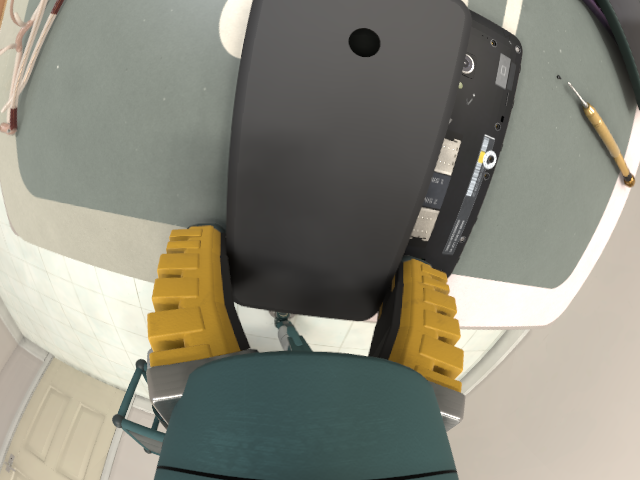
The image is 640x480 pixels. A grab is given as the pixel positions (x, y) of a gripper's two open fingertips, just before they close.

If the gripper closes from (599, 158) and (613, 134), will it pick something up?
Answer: Yes

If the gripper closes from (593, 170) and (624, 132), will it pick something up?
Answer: Yes

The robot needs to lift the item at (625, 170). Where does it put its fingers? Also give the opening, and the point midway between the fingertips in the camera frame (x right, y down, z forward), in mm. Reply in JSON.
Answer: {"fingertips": [[599, 158], [610, 125]], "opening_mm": 30, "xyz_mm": [212, -73, 101]}

